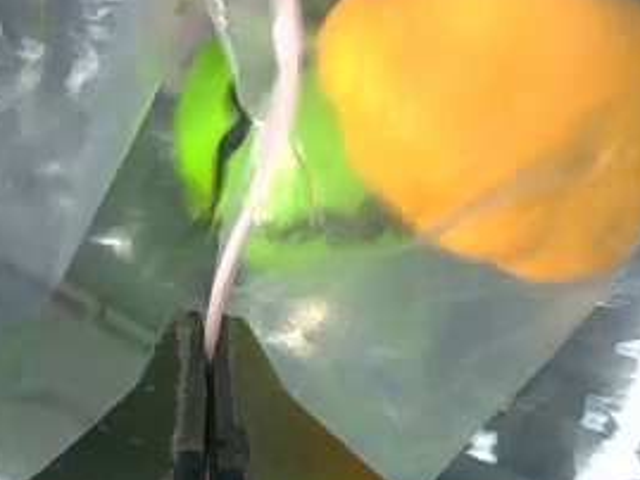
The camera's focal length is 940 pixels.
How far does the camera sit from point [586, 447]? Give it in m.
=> 0.381 m.
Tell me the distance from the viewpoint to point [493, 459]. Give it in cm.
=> Estimated at 39.7 cm.
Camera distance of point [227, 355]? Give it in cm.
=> Roughly 12.5 cm from the viewpoint.
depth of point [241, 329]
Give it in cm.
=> It's roughly 13.7 cm from the lens.
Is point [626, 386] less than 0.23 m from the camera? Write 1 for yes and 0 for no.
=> 0
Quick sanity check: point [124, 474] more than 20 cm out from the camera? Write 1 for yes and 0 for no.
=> 0
